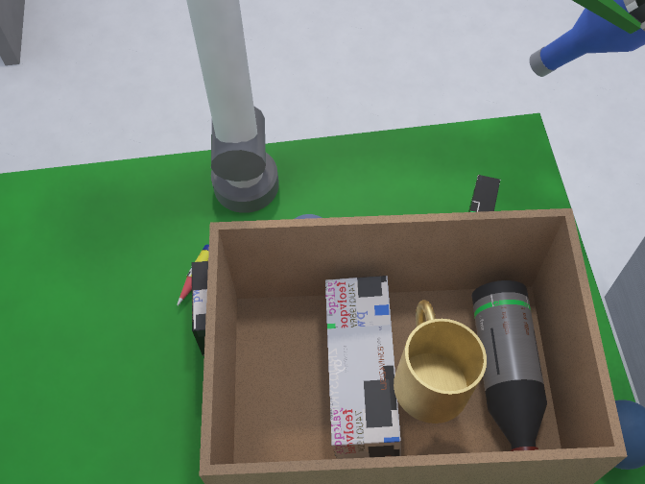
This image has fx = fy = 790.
The bottle at [511, 361] closer than 0.5 m to the lens? Return a boolean. -> False
Distance of the spot at [546, 465] from the lens? Roughly is fine. -> I'd say 0.71 m.
How far is the spot at [466, 424] away from the box at [361, 369]? Roughly is fine. -> My estimate is 0.15 m.
What's the distance to the mug at [439, 366] from the camera position? Roughly is fine. -> It's 0.83 m away.
Can you tell how far the box at [361, 369] is from the camera? Roughly is fine. -> About 0.84 m.
what depth is the spot at [621, 306] at
Roughly is fine. -> Somewhere near 1.65 m.
